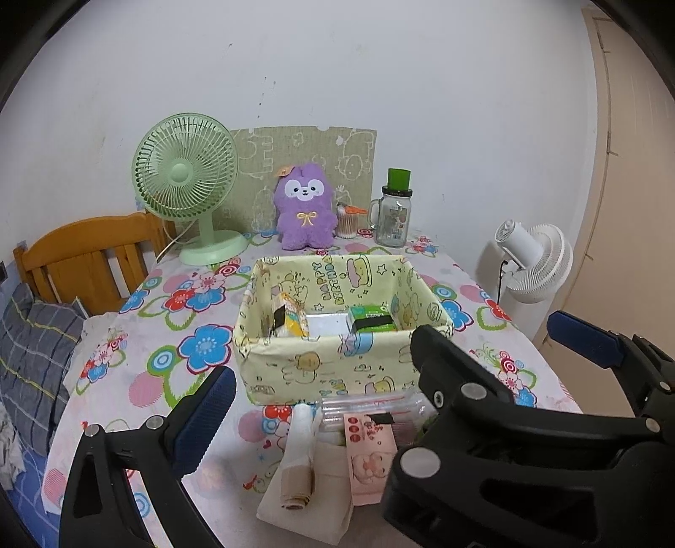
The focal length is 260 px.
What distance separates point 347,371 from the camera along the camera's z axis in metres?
0.219

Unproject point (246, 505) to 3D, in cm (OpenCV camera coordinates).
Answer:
(-7.9, 17.8, 15.5)

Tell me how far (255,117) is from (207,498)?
0.709 metres

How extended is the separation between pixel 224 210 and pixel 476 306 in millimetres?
634

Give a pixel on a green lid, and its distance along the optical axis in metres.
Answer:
[399, 180], 0.524 metres

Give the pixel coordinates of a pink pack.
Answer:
[368, 455]

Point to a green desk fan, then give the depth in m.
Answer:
(190, 186), 0.374 m

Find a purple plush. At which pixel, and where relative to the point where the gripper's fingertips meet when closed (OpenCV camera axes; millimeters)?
(306, 206), offset (-73, -226, 410)

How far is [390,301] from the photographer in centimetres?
36.0

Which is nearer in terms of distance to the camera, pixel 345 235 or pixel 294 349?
pixel 294 349

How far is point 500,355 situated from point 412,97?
646 millimetres

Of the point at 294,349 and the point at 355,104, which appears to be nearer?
the point at 294,349

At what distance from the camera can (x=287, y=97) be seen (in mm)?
486

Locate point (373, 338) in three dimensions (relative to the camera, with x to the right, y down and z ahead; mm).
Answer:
(27, 35, 203)

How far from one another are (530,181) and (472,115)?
1.151 feet

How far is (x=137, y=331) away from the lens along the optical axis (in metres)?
0.315

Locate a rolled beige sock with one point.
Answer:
(298,472)

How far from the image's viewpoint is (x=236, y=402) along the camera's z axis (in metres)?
0.246

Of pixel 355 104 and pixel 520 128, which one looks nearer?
pixel 355 104

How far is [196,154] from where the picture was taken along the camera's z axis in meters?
0.349

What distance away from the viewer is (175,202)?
0.384m

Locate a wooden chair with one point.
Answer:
(84,257)

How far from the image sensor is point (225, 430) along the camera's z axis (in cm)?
21.5
